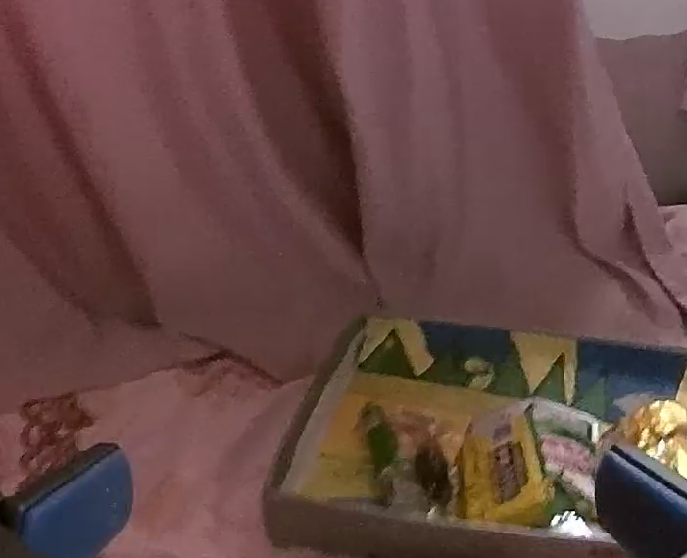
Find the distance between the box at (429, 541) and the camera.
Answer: 358 mm.
